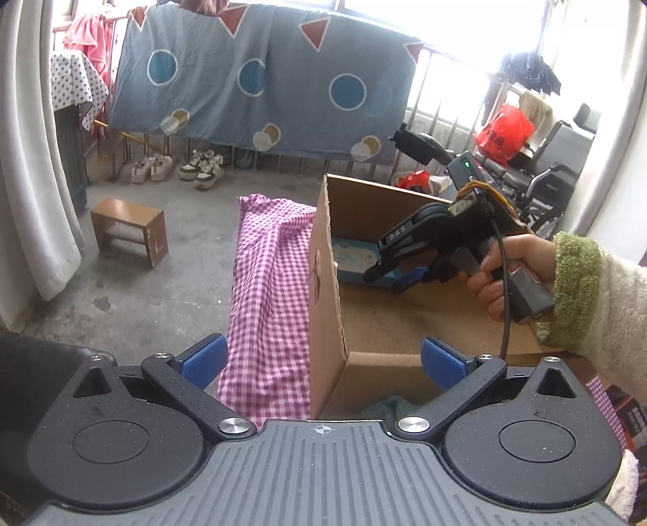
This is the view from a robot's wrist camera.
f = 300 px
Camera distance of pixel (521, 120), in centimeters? ~110.1 centimeters
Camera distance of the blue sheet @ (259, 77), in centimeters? ~132.6 centimeters
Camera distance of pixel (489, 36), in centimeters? ~132.7 centimeters
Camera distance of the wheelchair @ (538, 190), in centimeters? ~104.2 centimeters
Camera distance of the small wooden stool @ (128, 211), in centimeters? ~86.5 centimeters
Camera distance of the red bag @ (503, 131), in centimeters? ~116.0 centimeters
